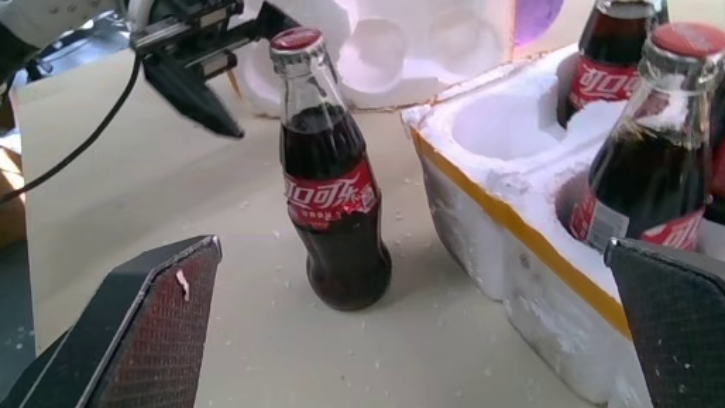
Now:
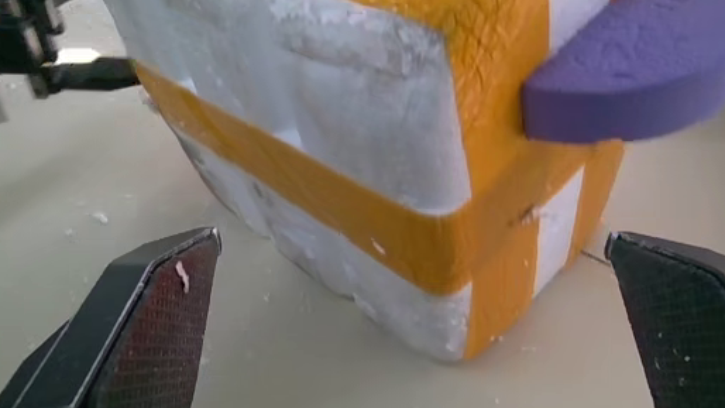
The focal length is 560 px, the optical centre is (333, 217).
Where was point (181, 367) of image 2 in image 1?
on the gripper
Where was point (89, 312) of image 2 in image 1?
on the gripper
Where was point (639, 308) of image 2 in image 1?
on the gripper
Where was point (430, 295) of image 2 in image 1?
out of view
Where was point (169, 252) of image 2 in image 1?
on the gripper
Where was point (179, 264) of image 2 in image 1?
on the gripper
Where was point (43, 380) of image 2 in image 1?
on the gripper
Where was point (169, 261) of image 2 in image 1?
on the gripper
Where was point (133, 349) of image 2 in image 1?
on the gripper
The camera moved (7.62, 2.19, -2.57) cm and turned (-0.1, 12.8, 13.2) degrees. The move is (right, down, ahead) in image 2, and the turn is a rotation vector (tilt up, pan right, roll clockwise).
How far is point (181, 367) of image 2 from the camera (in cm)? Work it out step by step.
Match in image 1: it moves with the camera, so can't triangulate
Depth ≈ 8.2 cm
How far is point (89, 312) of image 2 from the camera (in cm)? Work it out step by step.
Match in image 1: it moves with the camera, so can't triangulate
Depth ≈ 6.8 cm
